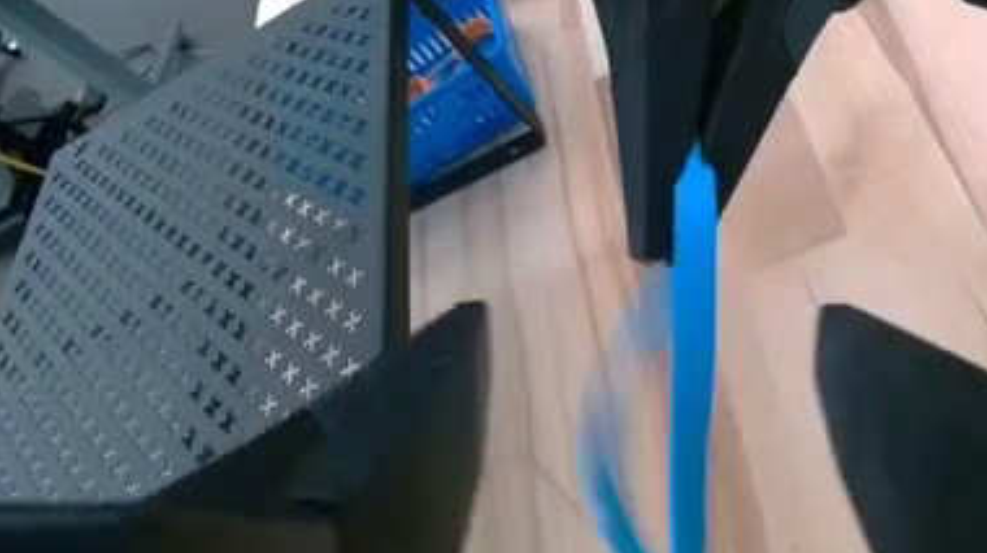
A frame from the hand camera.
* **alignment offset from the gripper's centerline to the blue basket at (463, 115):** left 7.5 cm, down 5.4 cm
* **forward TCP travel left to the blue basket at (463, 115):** 33.8 cm
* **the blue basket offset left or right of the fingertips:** left 7.5 cm
